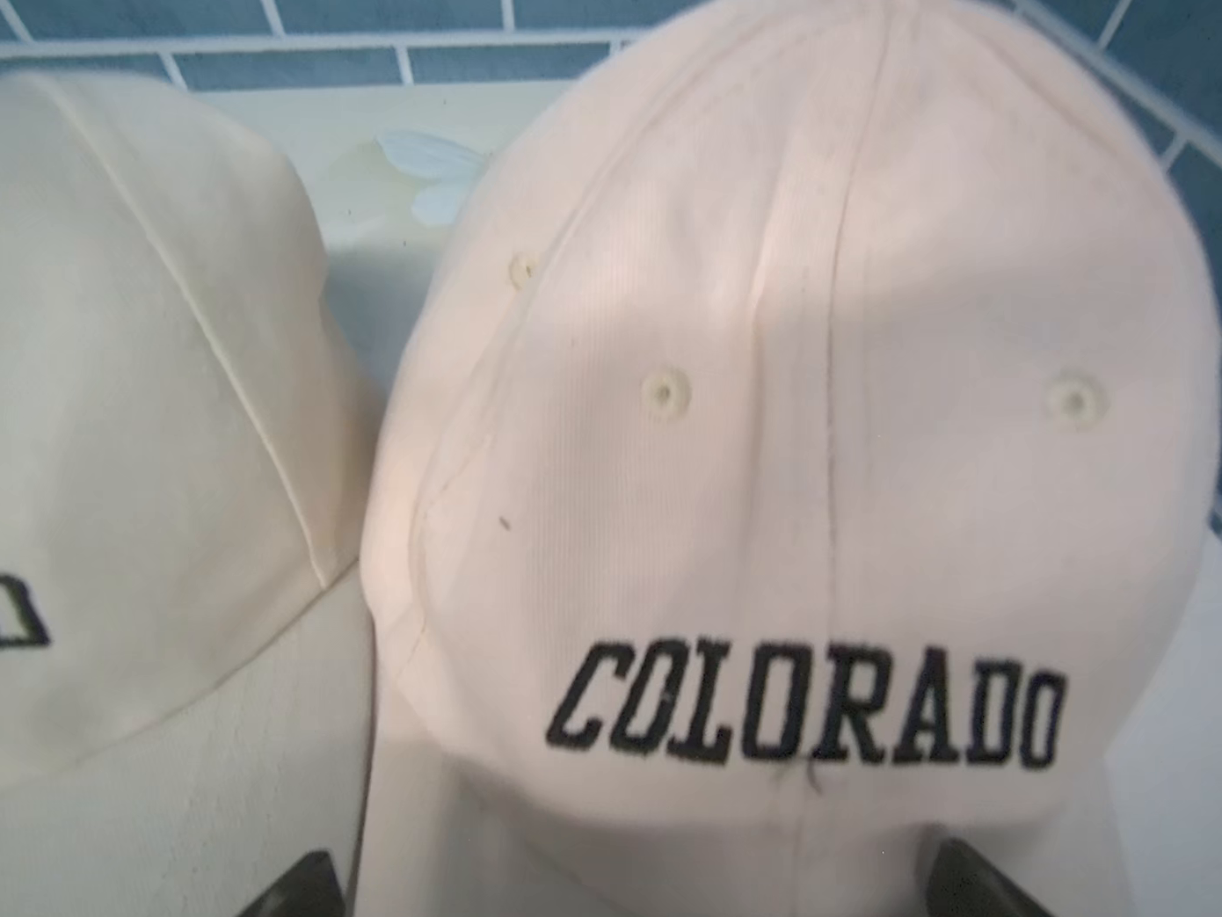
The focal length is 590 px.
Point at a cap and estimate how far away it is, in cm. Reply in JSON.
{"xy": [800, 451], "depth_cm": 9.4}
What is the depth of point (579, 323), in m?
0.101
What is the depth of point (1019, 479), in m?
0.090
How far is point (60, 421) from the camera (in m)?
0.101
